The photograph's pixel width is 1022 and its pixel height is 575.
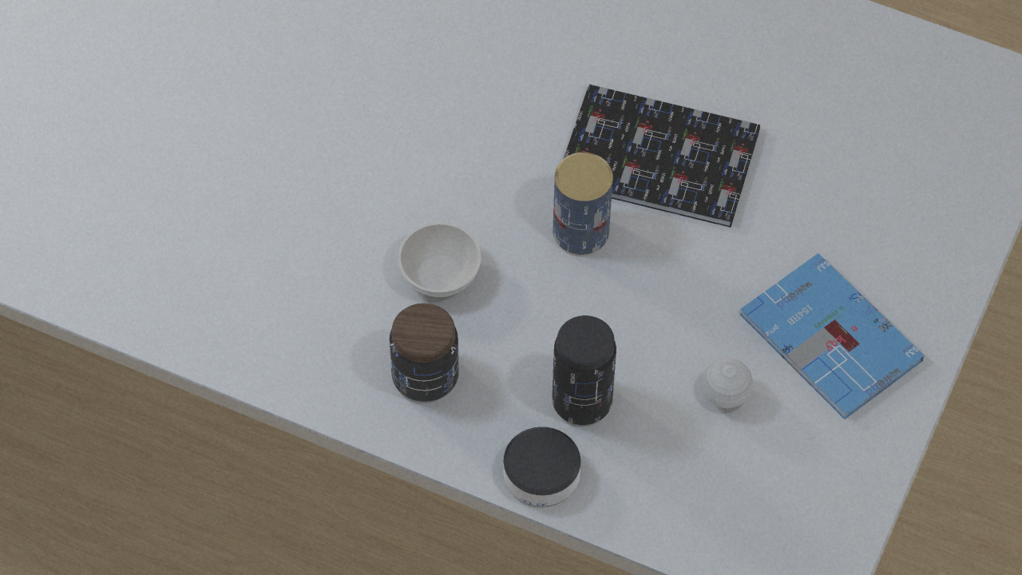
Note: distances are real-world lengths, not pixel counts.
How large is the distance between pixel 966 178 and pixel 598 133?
0.439 m

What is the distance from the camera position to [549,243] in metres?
3.157

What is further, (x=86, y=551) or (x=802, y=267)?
(x=86, y=551)

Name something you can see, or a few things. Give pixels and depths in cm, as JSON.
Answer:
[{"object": "can", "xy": [541, 466], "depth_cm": 296.2}]

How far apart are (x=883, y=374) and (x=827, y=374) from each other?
0.207ft

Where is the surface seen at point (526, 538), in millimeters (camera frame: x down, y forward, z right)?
(343, 3699, 21)

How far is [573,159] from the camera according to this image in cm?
307.2

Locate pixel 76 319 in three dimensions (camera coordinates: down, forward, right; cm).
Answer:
(3.6, 309.9, -49.8)

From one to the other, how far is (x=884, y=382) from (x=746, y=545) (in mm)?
257

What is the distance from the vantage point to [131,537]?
3696 mm

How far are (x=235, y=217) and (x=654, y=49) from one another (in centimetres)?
55.6

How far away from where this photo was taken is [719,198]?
10.424 feet

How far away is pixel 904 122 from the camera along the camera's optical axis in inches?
128.00

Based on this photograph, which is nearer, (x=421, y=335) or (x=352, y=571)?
(x=421, y=335)

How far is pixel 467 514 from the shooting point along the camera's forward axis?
371.8 centimetres

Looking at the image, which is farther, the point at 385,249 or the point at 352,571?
the point at 352,571

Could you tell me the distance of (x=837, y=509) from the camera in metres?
2.976

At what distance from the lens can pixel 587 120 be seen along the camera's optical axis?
3235 mm
